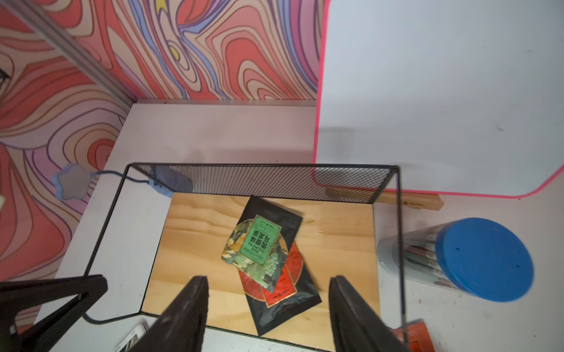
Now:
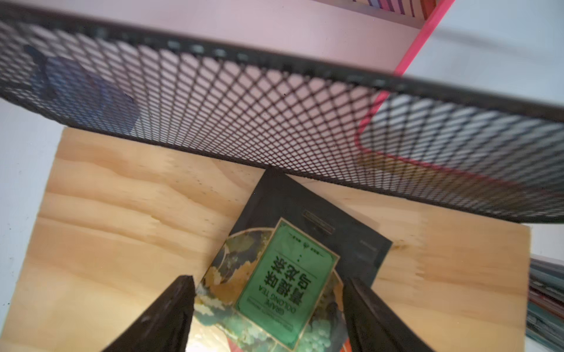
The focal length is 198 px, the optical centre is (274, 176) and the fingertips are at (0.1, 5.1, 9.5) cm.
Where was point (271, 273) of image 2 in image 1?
[253, 236]
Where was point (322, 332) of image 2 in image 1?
[274, 258]
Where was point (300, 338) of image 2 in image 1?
[266, 262]
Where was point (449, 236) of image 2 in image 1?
[333, 214]
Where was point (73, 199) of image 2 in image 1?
[177, 219]
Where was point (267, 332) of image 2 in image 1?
[252, 260]
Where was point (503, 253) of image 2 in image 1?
[359, 218]
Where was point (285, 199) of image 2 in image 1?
[258, 207]
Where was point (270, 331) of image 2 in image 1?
[253, 259]
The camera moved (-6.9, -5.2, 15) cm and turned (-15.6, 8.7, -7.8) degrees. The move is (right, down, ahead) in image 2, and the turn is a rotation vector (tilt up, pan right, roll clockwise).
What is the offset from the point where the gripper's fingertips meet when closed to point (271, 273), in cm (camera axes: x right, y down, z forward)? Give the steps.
Same point in image 1: (253, 236)
Lens distortion: small
Without the rotation = (253, 236) rotated by (15.6, -8.7, 7.8) degrees = (219, 176)
Parallax in y = 176 - 273 = -97 px
Pixels from centre = 176 - 176 = 0 px
Depth = (focal length × move down - pixels from centre × move ahead) / parallax = (198 × (-5.2) - 0 × 15) / (-97) = (-1029.6 - 0) / (-97) = -1029.6 / (-97) = 10.6 cm
Right of the camera ≈ -0.1 cm
Down from the camera ≈ 4.9 cm
Offset = (right, down, depth) - fingertips = (-0.1, 4.9, 10.6) - (0.1, 5.1, 9.5) = (-0.2, -0.2, 1.1) cm
Between the fingers? maybe
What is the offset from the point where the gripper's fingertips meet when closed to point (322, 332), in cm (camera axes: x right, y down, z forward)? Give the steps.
Same point in image 1: (274, 258)
Lens distortion: small
Without the rotation = (274, 258) rotated by (15.6, -8.7, 7.8) degrees = (238, 198)
Parallax in y = 198 - 332 = -134 px
Pixels from centre = 198 - 176 = 22 px
Depth = (focal length × move down - pixels from centre × move ahead) / parallax = (198 × (-5.2) - 22 × 15) / (-134) = (-1029.6 - 330) / (-134) = -1359.6 / (-134) = 10.1 cm
Right of the camera ≈ 2.5 cm
Down from the camera ≈ 7.5 cm
Offset = (right, down, depth) - fingertips = (2.5, 7.5, 10.1) - (0.1, 5.1, 9.5) = (2.4, 2.4, 0.6) cm
Between the fingers? no
